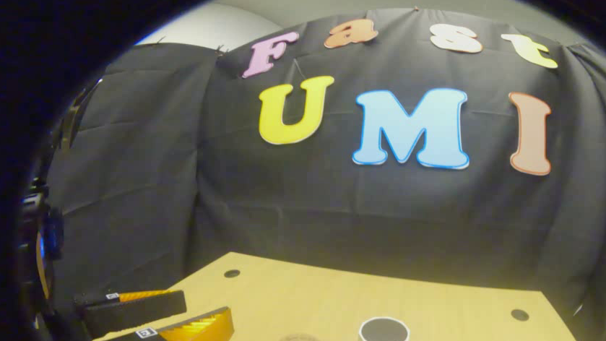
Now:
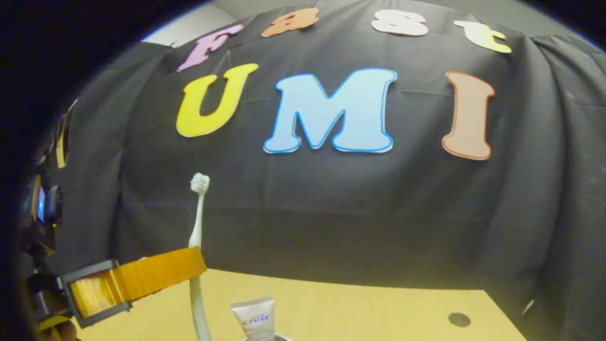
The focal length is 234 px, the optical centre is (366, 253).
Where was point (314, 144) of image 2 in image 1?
[400, 159]
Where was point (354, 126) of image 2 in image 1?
[435, 144]
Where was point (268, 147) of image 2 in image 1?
[357, 159]
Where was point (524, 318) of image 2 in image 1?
[574, 318]
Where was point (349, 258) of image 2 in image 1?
[430, 259]
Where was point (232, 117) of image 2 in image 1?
[318, 128]
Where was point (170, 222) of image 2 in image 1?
[257, 221]
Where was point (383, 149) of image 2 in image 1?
[461, 165]
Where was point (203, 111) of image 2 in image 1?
[286, 120]
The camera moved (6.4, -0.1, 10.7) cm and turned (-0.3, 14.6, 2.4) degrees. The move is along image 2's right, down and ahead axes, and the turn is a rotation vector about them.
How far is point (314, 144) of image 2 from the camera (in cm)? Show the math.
Same point in image 1: (400, 159)
Lens distortion: too large to triangulate
Estimated depth ≈ 57.9 cm
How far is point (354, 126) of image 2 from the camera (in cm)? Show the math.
Same point in image 1: (435, 144)
Lens distortion: too large to triangulate
Estimated depth ≈ 55.5 cm
